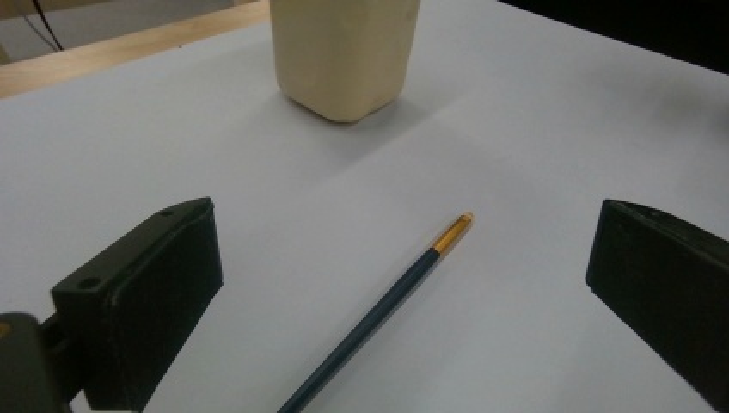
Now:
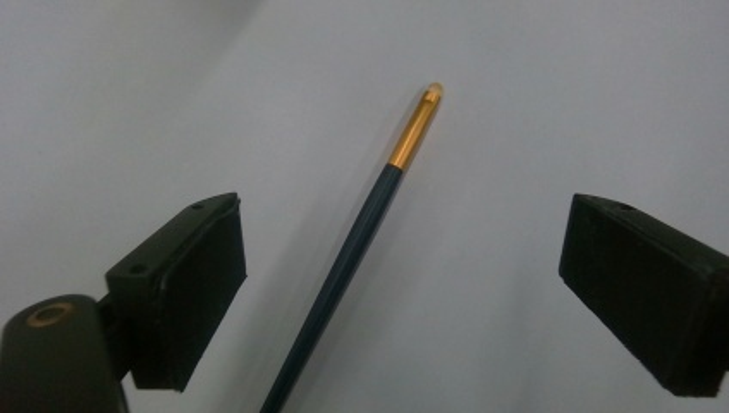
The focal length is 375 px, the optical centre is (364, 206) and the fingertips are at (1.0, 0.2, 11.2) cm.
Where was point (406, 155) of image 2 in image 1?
[444, 245]
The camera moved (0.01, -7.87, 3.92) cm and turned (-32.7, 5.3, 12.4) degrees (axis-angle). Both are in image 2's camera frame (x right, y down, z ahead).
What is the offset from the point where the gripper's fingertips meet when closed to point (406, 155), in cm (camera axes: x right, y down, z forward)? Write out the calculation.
In image 1: (444, 245)
Lens distortion: small
With the camera's turn undone = (444, 245) rotated by (32.7, -5.3, -12.4) degrees = (397, 2)
Shift in y = 2 − 155 = -153 px
Pixels from centre = 2 − 206 = -204 px
Depth = (focal length × move down − pixels from centre × move ahead) ÷ shift = (375 × (-7.87) − (-204) × 3.92) ÷ (-153) = (-2951.25 − (-799.68)) ÷ (-153) = -2151.57 ÷ (-153) = 14.1 cm
Right of the camera = (x − centre x) × depth ÷ focal length = (406 − 364) × 14.1 ÷ 375 = 1.6 cm
Down from the camera = (y − centre y) × depth ÷ focal length = (155 − 206) × 14.1 ÷ 375 = -1.9 cm
Offset = (right, down, depth) − fingertips = (1.6, -1.9, 14.1) − (1.0, 0.2, 11.2) = (0.6, -2.1, 2.9) cm
Between the fingers? no
